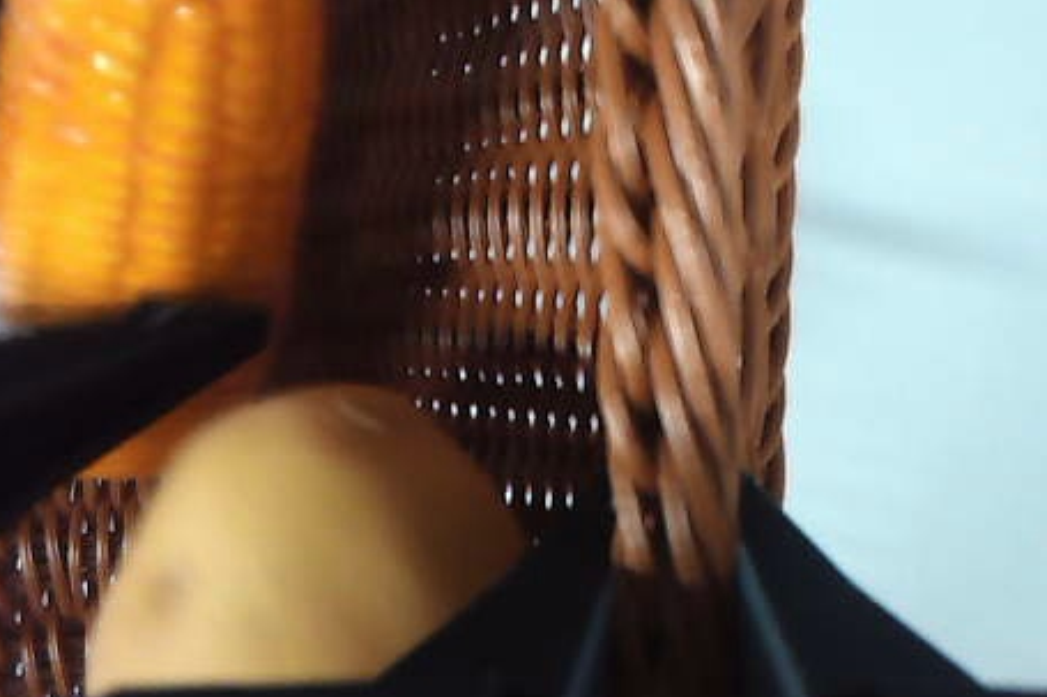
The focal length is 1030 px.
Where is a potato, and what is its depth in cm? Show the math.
Pixel: (297, 544)
Edge pixels: (125, 547), (515, 523)
Size in pixels = √((515 − 125)² + (547 − 523)²) = 391 px
Physical size ≈ 5.0 cm
Distance = focal length × physical size / size in pixels = 1030 × 5.0 / 391 = 13.2 cm
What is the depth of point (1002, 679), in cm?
26.5
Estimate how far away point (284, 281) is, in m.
0.188
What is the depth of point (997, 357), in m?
0.279
